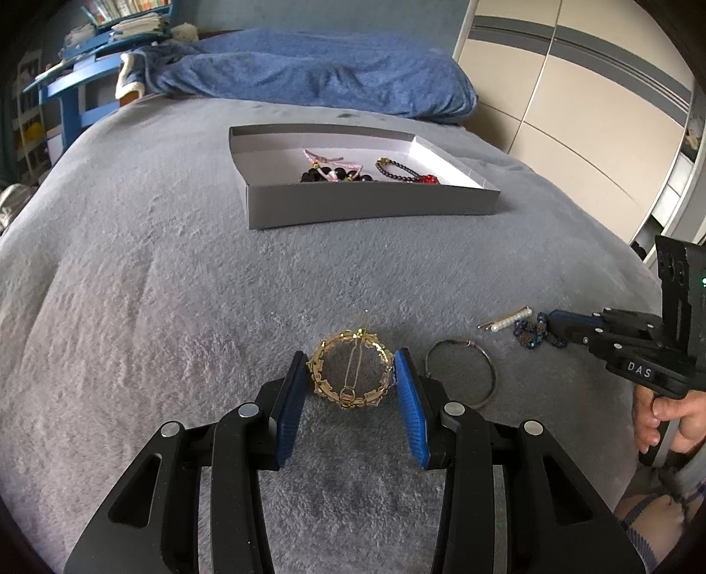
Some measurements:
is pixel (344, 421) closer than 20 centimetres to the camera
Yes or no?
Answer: yes
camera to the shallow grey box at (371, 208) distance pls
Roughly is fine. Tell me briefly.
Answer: Close to 22 centimetres.
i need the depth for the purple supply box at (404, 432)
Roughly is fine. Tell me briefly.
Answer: No purple supply box in view, so I can't say.
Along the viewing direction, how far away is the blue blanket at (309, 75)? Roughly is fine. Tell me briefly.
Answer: The camera is 72 centimetres from the blue blanket at (309, 75).
